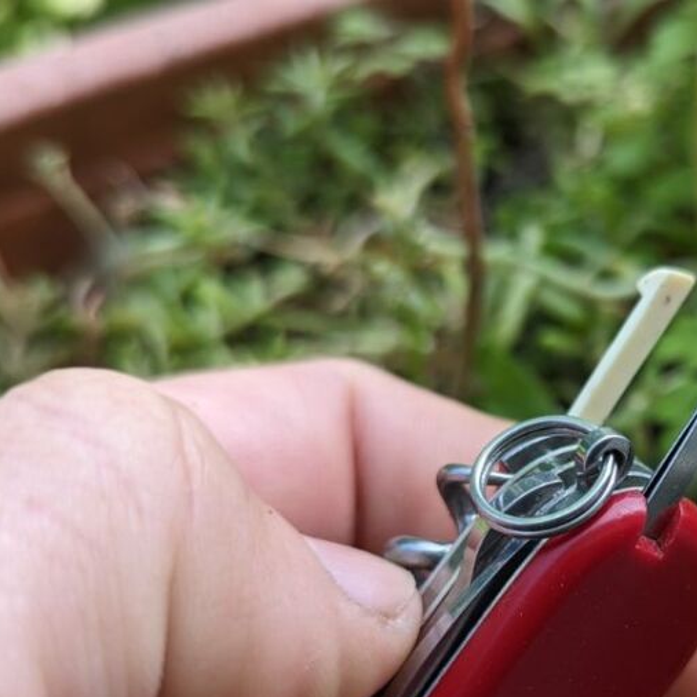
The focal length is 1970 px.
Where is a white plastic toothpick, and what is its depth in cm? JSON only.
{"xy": [632, 343], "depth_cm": 16.9}
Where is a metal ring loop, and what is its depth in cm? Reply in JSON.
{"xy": [588, 466], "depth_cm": 15.9}
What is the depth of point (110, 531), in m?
0.14
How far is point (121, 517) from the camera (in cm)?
14.2
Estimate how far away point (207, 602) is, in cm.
14.9
